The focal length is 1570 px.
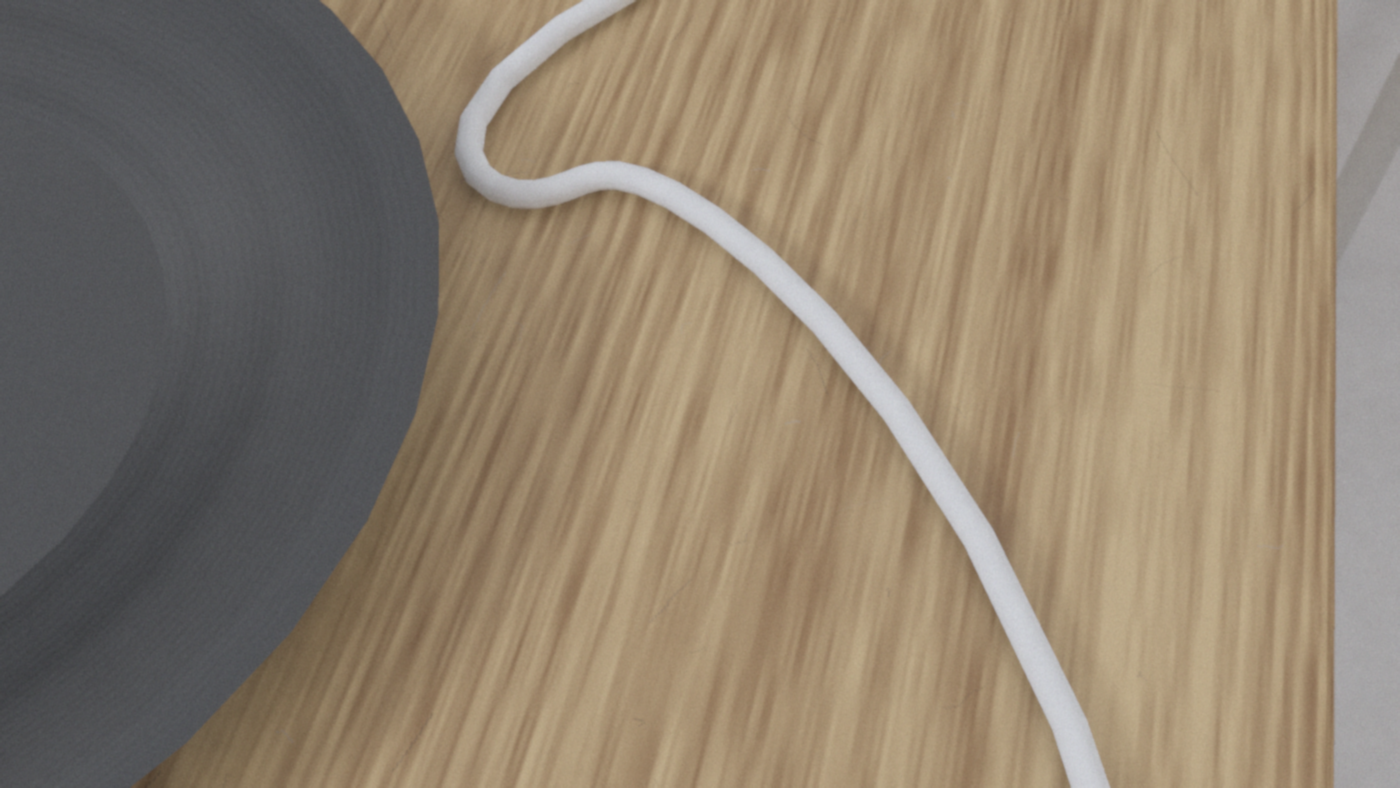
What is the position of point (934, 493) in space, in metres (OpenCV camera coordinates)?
(0.042, 0.018, 0.277)

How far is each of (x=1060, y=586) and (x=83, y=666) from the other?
0.528ft

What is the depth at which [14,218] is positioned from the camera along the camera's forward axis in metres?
0.31

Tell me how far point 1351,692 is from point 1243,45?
2.438 ft

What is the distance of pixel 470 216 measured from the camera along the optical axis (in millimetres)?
319

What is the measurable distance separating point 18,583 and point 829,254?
0.16 meters

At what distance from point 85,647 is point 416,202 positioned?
9.9cm

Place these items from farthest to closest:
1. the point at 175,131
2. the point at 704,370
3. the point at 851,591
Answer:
the point at 175,131
the point at 704,370
the point at 851,591

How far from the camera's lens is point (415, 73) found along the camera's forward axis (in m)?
0.34

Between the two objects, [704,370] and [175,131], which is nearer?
[704,370]

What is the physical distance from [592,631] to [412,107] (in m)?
0.13

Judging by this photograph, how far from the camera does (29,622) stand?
25.5 centimetres

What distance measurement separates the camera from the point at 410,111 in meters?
0.34

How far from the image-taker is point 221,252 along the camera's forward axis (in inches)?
11.90

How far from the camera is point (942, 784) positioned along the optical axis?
0.25 m

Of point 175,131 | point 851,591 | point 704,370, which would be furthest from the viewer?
point 175,131

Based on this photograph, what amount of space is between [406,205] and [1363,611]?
892 millimetres

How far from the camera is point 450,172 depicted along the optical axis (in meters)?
0.33

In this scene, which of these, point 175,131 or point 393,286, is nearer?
point 393,286

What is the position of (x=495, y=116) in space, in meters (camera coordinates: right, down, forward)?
(-0.044, -0.060, 0.337)

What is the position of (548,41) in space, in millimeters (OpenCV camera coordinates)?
(-33, -77, 343)

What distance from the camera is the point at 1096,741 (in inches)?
9.99
